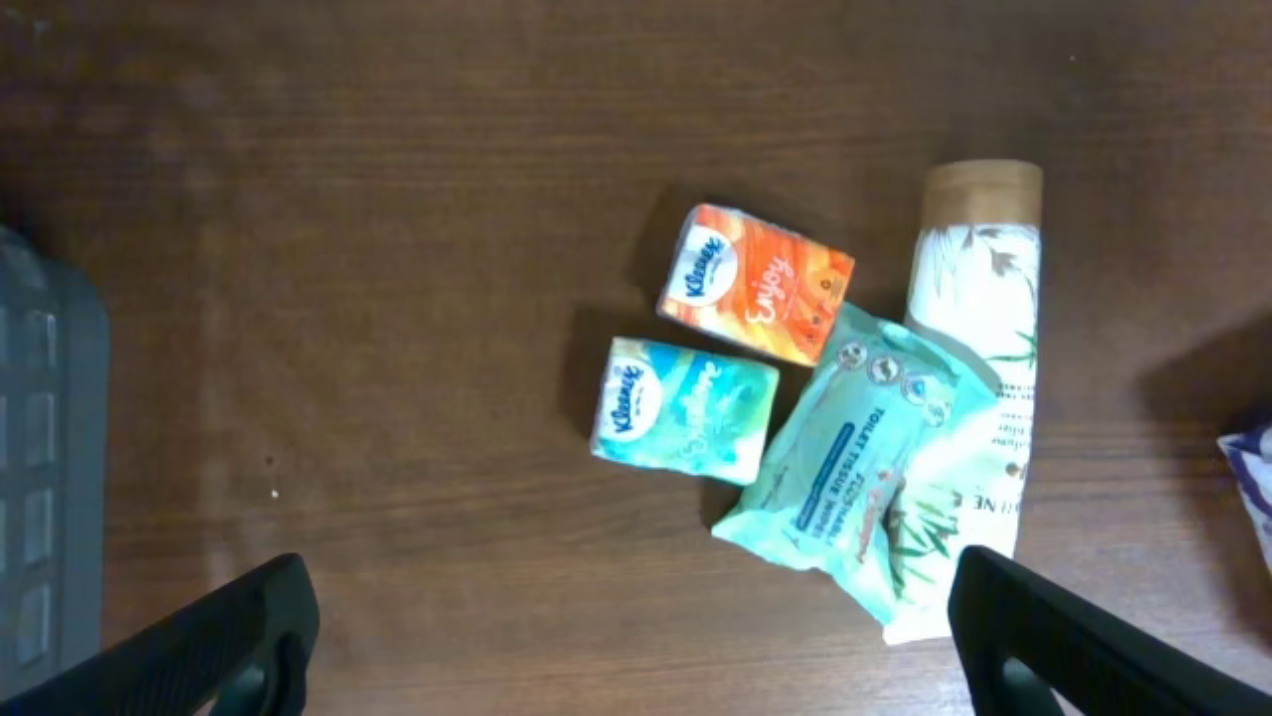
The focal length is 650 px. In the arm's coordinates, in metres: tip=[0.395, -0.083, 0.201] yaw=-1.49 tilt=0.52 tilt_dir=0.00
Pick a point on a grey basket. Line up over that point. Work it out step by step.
Grey basket: at (54, 329)
Going straight down, the gripper lands at: (617, 465)
Error right in the picture ≈ -0.226 m
Error up in the picture ≈ 0.054 m
Picture right, in the arm's axes = (cos(yaw), sin(yaw)) = (cos(-1.49), sin(-1.49)) = (0.081, -0.997)
Picture up, in the arm's axes = (-sin(yaw), cos(yaw)) = (0.997, 0.081)
Move = error right · picture right + error up · picture up = -0.226 · (0.081, -0.997) + 0.054 · (0.997, 0.081) = (0.036, 0.230) m
Goal = tip + move = (0.395, -0.083) + (0.036, 0.230) = (0.431, 0.147) m
Length of the move = √(0.036² + 0.230²) = 0.233 m
Lined up to begin with (within 0.02 m)? 0.233 ≥ 0.02, so no
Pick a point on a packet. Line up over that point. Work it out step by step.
Packet: at (758, 281)
Going straight down, the gripper lands at: (617, 465)
Error right in the picture ≈ 0.062 m
Error up in the picture ≈ 0.080 m
Picture right, in the arm's axes = (cos(yaw), sin(yaw)) = (cos(-1.49), sin(-1.49)) = (0.081, -0.997)
Picture up, in the arm's axes = (-sin(yaw), cos(yaw)) = (0.997, 0.081)
Move = error right · picture right + error up · picture up = 0.062 · (0.081, -0.997) + 0.080 · (0.997, 0.081) = (0.085, -0.055) m
Goal = tip + move = (0.395, -0.083) + (0.085, -0.055) = (0.480, -0.138) m
Length of the move = √(0.085² + (-0.055)²) = 0.101 m
Lined up to begin with (within 0.02 m)? 0.101 ≥ 0.02, so no
